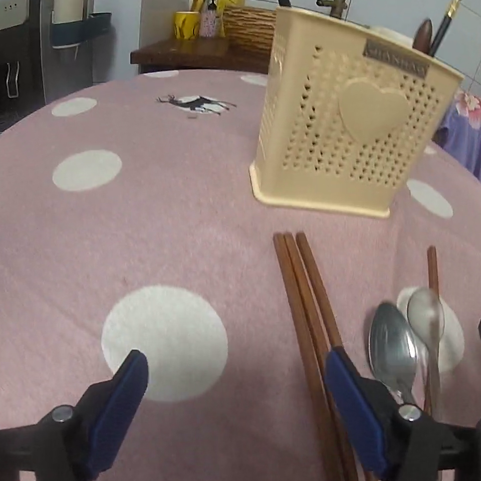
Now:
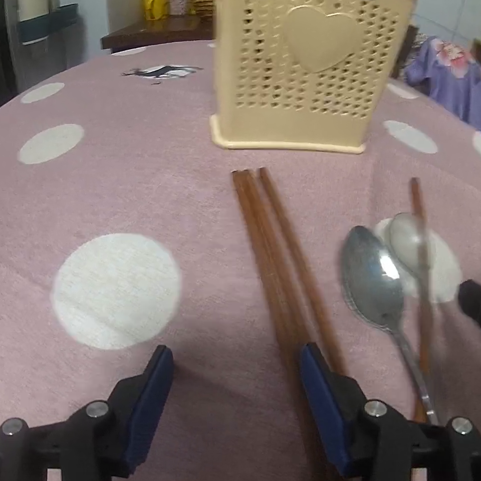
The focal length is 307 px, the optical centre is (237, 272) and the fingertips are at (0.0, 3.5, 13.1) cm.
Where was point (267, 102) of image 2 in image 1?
[310, 165]
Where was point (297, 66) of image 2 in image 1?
[344, 135]
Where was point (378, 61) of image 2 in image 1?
[417, 136]
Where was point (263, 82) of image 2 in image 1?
[310, 147]
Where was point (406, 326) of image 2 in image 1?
[416, 389]
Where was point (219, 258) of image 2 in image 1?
[263, 322]
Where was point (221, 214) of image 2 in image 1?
[264, 277]
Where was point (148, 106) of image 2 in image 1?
[189, 145]
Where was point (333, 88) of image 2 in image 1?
[372, 158]
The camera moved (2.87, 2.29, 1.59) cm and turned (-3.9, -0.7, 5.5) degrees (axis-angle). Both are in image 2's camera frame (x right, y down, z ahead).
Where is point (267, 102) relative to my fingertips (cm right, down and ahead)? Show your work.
Same point in image 1: (310, 165)
Lens distortion: noticeable, but triangulation still works here
With the camera's turn undone = (310, 165) rotated by (3.9, 0.7, -5.5) degrees = (304, 134)
Parallax in x = 304 − 267 = 37 px
Pixels from centre = 304 − 237 = 67 px
Depth = (focal length × move right − pixels from centre × move ahead) ÷ parallax = (307 × 2.87 − 67 × 1.59) ÷ 37 = (881.09 − 106.53) ÷ 37 = 774.56 ÷ 37 = 20.9 cm
Right of the camera ≈ 2.3 cm
Down from the camera ≈ -13.1 cm
From the fingertips = (right, down, depth) − fingertips = (2.3, -13.1, 20.9) − (0.0, 3.5, 13.1) = (2.3, -16.6, 7.8) cm
Between the fingers? no
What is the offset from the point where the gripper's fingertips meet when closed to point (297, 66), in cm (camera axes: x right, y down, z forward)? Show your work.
Same point in image 1: (344, 135)
Lens distortion: noticeable, but triangulation still works here
With the camera's turn undone = (344, 135) rotated by (3.9, 0.7, -5.5) degrees = (337, 98)
Parallax in x = 337 − 297 = 40 px
Pixels from centre = 337 − 237 = 100 px
Depth = (focal length × move right − pixels from centre × move ahead) ÷ parallax = (307 × 2.87 − 100 × 1.59) ÷ 40 = (881.09 − 159) ÷ 40 = 722.09 ÷ 40 = 18.1 cm
Right of the camera ≈ 4.3 cm
Down from the camera ≈ -14.9 cm
From the fingertips = (right, down, depth) − fingertips = (4.3, -14.9, 18.1) − (0.0, 3.5, 13.1) = (4.3, -18.4, 5.0) cm
Between the fingers? no
